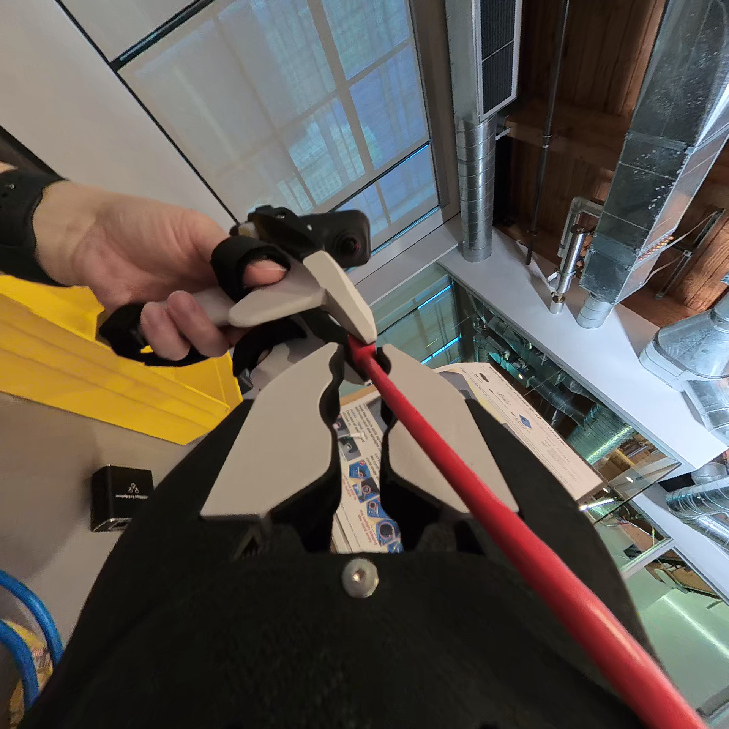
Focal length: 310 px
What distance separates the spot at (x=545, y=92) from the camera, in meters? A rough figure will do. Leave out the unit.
2.46
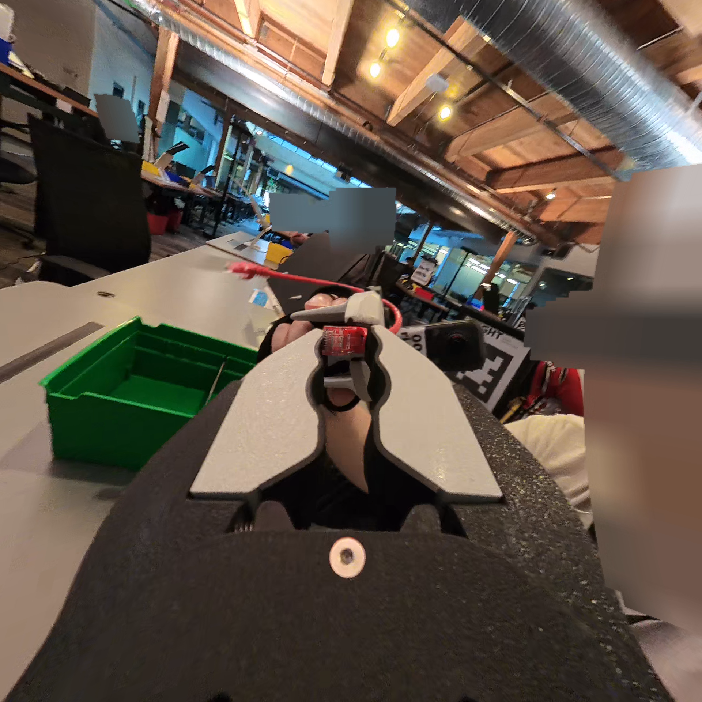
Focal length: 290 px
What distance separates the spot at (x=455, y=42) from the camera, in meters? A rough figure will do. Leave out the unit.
2.92
